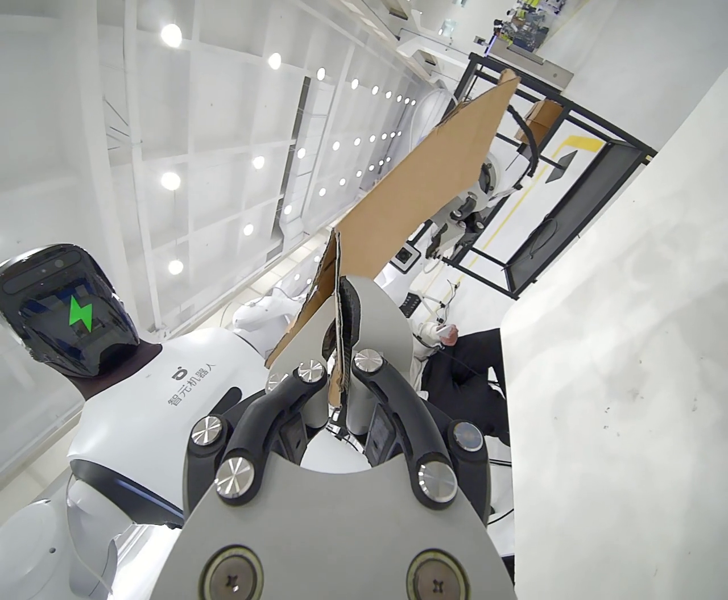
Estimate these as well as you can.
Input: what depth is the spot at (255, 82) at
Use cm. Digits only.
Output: 336.7
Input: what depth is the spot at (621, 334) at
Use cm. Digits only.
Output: 31.7
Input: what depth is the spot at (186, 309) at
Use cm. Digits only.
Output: 451.7
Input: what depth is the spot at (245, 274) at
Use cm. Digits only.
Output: 509.9
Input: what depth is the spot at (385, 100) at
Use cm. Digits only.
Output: 546.0
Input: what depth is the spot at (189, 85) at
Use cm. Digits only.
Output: 283.8
